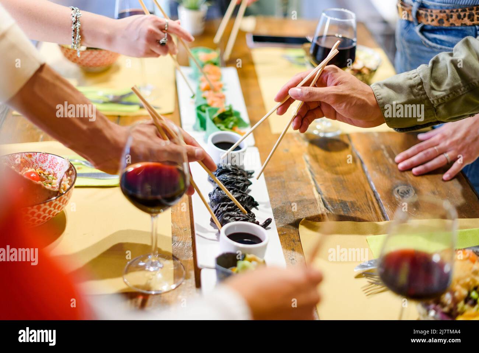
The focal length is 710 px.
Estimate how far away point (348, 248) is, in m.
0.935
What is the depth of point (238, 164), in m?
1.048
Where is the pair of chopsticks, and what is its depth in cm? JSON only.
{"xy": [172, 134], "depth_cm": 85.4}
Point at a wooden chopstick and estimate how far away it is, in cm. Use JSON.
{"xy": [166, 138], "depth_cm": 87.4}
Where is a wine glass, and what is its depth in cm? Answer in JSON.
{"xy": [154, 200], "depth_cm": 81.0}
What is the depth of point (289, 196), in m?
1.029
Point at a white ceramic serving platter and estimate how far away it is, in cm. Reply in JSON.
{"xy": [212, 231], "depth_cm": 93.3}
